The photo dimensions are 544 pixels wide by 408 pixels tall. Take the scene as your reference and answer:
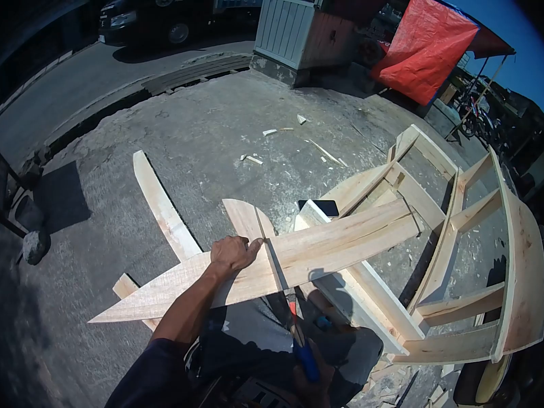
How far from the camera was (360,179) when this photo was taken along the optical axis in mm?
961

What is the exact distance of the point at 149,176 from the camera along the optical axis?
92.0 cm

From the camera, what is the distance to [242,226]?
86.4 centimetres

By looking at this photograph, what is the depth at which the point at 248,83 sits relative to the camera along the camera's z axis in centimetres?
165.2

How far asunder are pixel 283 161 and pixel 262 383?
1038 millimetres

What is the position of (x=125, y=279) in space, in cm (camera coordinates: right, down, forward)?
(-59.2, 30.3, 65.1)

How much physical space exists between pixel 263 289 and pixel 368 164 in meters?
1.127

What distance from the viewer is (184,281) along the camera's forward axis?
47.4 centimetres

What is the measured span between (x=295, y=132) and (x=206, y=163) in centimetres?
61.8

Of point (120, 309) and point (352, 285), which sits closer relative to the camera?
point (120, 309)

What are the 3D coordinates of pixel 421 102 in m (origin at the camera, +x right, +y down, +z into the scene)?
(1.814, -1.233, 1.810)

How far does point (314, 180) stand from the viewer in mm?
1105

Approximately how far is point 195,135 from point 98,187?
0.661 m

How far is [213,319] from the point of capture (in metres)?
0.442

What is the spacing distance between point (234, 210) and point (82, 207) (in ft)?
2.856

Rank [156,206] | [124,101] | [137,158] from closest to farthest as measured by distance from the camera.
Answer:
1. [156,206]
2. [137,158]
3. [124,101]

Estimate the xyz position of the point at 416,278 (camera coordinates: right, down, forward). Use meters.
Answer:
(0.795, 0.400, 0.891)

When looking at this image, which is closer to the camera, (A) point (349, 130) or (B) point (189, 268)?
(B) point (189, 268)

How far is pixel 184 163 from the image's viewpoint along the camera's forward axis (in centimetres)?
103.7

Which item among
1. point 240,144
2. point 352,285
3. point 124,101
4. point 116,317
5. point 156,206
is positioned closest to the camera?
point 116,317

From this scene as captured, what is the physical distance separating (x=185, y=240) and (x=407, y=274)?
110.0 centimetres

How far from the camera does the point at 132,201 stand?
2.827 ft
